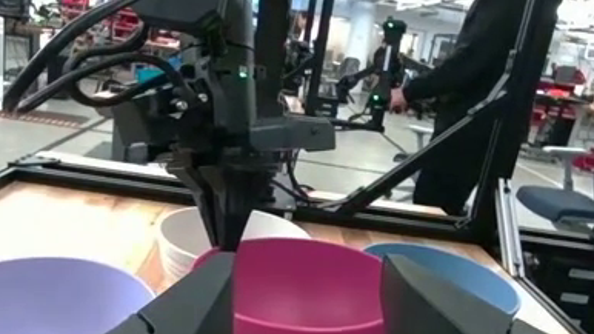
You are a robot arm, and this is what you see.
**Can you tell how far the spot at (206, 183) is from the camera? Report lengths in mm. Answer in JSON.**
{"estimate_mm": 365}

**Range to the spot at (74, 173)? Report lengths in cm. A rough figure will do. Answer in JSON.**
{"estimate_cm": 76}

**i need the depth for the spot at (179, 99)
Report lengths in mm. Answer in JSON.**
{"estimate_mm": 337}

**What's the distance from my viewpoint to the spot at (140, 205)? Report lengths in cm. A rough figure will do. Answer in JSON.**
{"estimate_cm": 72}

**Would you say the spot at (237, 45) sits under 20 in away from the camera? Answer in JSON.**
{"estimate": true}

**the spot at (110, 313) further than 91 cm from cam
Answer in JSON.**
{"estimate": false}

